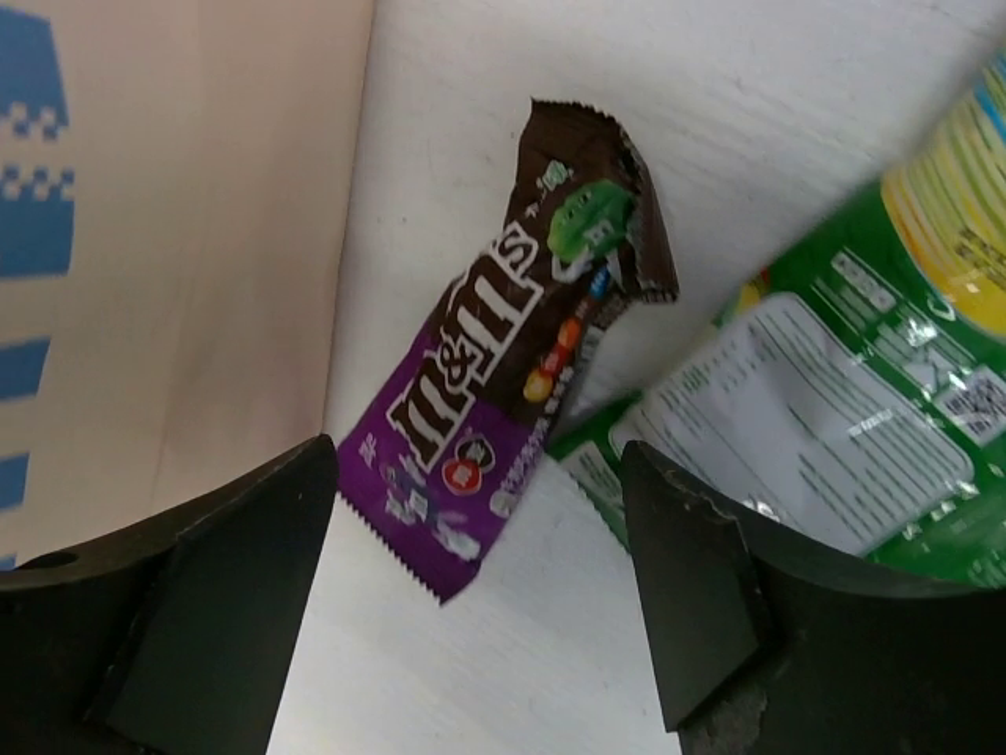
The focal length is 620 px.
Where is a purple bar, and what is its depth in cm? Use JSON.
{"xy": [543, 299], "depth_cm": 14.8}
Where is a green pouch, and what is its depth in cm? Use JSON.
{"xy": [819, 392], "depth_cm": 13.6}
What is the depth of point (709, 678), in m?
0.088
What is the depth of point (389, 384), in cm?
18.8
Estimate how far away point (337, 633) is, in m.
0.228
